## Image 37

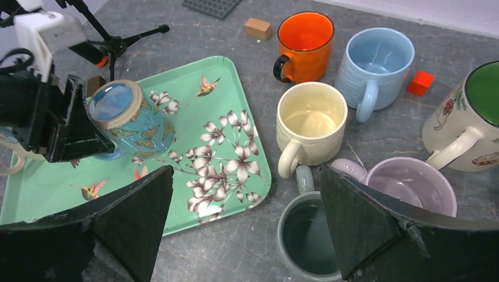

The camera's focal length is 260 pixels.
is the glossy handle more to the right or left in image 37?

right

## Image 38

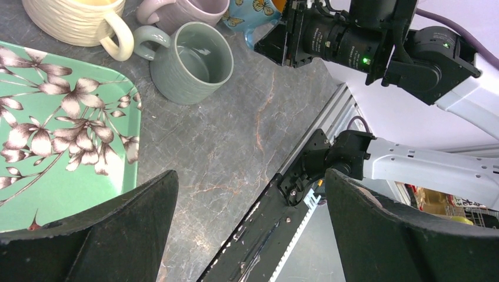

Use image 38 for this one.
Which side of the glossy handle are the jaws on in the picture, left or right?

right

